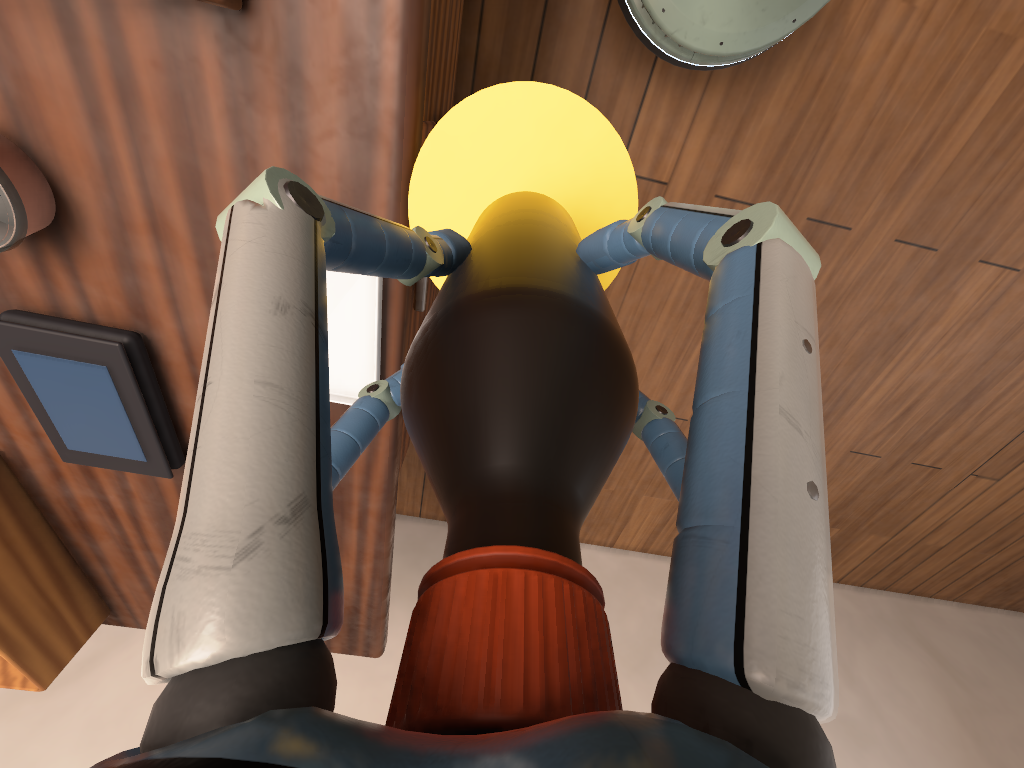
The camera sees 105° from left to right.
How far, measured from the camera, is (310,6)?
0.274 meters

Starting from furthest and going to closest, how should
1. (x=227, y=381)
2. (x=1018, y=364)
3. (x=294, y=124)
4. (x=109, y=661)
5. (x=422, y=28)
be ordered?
(x=1018, y=364)
(x=109, y=661)
(x=294, y=124)
(x=422, y=28)
(x=227, y=381)

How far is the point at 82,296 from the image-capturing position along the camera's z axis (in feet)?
1.314

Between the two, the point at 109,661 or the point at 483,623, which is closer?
the point at 483,623

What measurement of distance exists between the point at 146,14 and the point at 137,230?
0.170m

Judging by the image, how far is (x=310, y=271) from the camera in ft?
0.201

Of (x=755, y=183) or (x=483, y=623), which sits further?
(x=755, y=183)

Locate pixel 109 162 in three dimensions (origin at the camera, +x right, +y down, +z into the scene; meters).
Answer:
(-0.339, -0.187, 0.332)

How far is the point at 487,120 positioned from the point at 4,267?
0.493 meters

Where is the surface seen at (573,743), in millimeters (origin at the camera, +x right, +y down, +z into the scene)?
(4, 26, 28)

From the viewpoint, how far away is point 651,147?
3.402 feet

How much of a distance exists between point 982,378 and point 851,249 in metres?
0.792

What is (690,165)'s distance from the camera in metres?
1.057

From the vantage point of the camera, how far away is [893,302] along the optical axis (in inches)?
49.15

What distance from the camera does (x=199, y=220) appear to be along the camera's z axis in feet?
1.167

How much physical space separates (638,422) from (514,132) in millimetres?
266

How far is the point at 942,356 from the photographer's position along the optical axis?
134.8cm

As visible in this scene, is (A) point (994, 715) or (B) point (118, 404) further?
(A) point (994, 715)

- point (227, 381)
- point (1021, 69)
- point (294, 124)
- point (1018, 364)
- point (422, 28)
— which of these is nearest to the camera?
point (227, 381)

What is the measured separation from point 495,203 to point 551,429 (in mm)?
184

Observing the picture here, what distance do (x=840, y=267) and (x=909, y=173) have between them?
26.1 cm

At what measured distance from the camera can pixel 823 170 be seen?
1054 millimetres

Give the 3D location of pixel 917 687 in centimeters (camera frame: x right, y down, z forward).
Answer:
(178.2, 133.4, 173.0)
